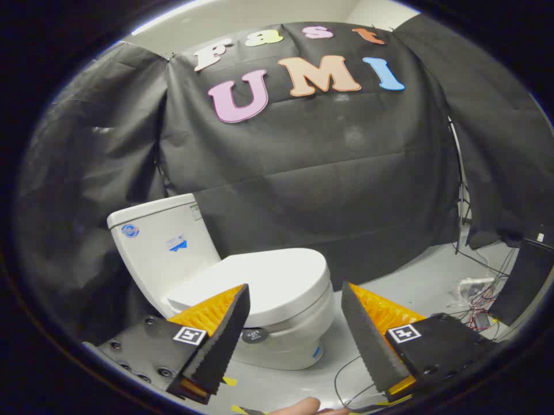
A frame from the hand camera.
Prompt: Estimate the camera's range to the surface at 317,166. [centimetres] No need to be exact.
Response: Its depth is about 74 centimetres.

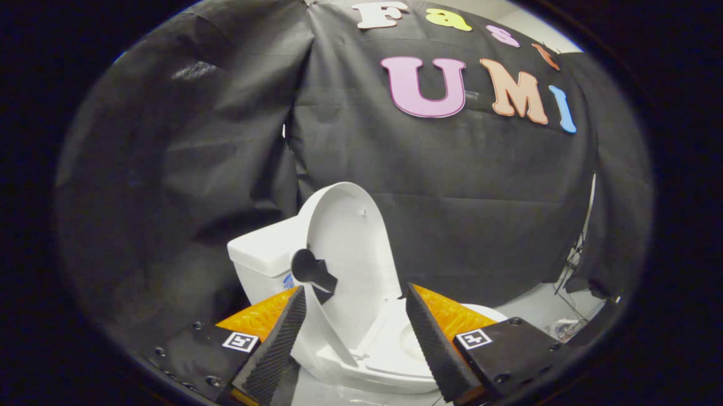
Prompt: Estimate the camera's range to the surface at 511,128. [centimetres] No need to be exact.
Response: Its depth is about 57 centimetres.

